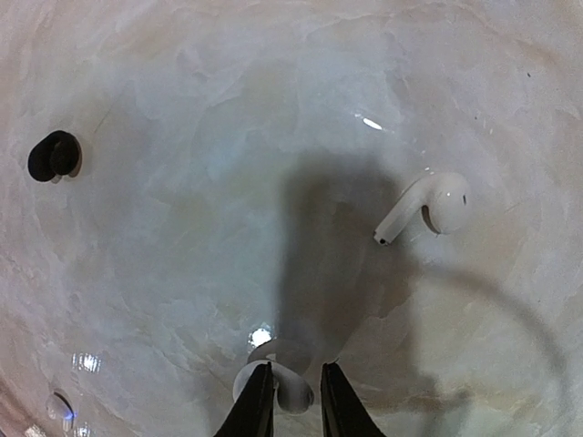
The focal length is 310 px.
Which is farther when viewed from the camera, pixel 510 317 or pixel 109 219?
pixel 109 219

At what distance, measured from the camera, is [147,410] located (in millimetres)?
118

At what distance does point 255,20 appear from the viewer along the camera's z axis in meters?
0.093

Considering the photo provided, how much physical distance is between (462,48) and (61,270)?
0.190m

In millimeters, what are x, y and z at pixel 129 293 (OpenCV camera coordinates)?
(-66, 31, 112)

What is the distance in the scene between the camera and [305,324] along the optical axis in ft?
0.328

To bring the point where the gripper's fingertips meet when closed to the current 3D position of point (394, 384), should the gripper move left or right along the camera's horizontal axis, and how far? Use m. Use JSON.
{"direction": "right", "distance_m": 0.035}

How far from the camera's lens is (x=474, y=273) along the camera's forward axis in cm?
8.9

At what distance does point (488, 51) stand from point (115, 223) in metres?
0.152

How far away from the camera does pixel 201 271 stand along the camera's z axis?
105 millimetres

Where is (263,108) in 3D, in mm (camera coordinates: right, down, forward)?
(-9, -35, 96)

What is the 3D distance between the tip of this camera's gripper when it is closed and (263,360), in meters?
0.014

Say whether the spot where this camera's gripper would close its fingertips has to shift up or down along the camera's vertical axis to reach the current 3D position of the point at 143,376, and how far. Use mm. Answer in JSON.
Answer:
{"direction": "down", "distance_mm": 19}

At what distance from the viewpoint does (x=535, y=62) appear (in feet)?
0.253

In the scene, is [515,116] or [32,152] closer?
[515,116]

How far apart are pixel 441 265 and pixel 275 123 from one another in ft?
0.228

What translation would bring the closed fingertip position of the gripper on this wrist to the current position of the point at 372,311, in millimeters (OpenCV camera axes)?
(24, -22, 3)

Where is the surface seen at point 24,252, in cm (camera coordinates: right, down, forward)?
(-14.8, 1.9, 12.6)

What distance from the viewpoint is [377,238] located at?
9.1 centimetres

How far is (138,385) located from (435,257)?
0.446ft

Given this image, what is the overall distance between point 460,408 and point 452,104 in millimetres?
111

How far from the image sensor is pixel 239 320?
0.342 feet

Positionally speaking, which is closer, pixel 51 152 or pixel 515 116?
pixel 515 116

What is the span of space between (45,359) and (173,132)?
160 mm

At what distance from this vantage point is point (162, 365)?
0.371 feet
